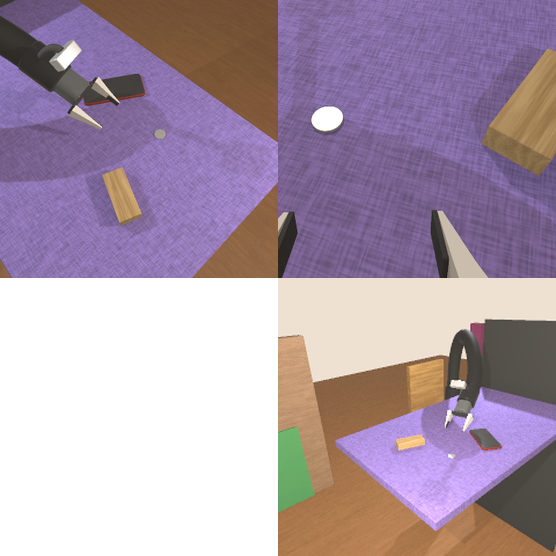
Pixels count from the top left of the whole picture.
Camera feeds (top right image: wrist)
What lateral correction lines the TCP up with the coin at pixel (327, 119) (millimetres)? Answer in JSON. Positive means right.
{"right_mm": -34}
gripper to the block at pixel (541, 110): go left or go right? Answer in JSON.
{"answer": "right"}
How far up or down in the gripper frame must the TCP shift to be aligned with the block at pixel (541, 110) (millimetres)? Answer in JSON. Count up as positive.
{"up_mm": 23}
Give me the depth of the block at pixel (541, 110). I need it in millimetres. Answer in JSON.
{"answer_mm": 211}
